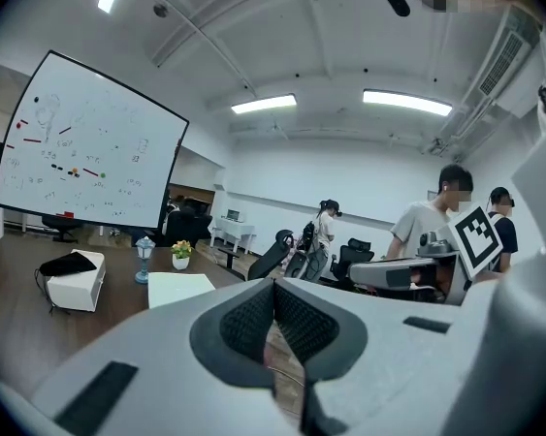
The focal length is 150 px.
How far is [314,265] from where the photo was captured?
74.33 inches

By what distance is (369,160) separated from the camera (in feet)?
8.26

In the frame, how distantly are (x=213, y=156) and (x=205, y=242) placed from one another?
224.7 cm

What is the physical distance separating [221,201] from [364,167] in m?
3.62

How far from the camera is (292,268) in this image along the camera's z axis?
192.7cm

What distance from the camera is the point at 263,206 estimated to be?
11.387 ft

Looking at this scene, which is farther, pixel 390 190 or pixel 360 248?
pixel 390 190

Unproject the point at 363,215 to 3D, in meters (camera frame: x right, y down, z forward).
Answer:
(1.723, -0.027, 2.542)

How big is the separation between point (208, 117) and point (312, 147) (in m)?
2.63

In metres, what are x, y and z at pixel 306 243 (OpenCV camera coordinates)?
(0.438, 0.335, 1.852)

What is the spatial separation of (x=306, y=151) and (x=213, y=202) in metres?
2.89

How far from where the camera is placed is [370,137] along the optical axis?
7.796ft

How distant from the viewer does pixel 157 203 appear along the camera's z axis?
894 mm

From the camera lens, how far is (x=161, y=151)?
0.82 metres

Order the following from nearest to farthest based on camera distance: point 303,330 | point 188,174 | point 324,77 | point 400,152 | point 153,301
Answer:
point 303,330 → point 153,301 → point 324,77 → point 400,152 → point 188,174

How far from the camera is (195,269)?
71.8cm

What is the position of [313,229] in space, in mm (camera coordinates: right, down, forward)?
(517, 145, 1818)

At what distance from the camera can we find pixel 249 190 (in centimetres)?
358.1

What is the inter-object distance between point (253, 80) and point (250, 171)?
6.814 feet

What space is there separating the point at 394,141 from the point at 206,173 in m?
4.89

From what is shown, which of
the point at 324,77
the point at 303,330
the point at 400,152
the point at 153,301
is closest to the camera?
the point at 303,330

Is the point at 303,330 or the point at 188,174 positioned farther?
the point at 188,174

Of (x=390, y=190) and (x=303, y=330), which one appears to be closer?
(x=303, y=330)
